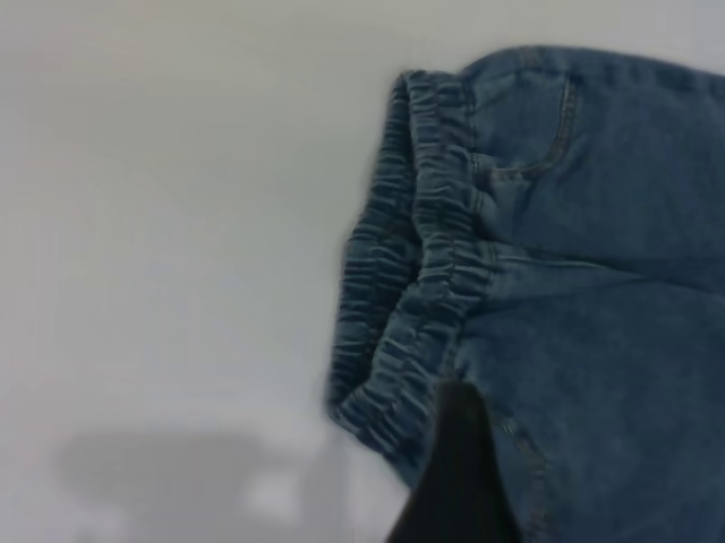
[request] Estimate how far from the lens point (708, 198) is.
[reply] 48.9 centimeters
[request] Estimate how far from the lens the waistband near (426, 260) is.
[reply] 39.1 centimeters
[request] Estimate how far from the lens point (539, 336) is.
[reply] 42.0 centimeters
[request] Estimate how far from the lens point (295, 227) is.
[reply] 41.7 centimeters
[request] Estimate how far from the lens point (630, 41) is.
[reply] 52.1 centimeters
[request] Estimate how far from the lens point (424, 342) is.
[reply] 39.0 centimeters
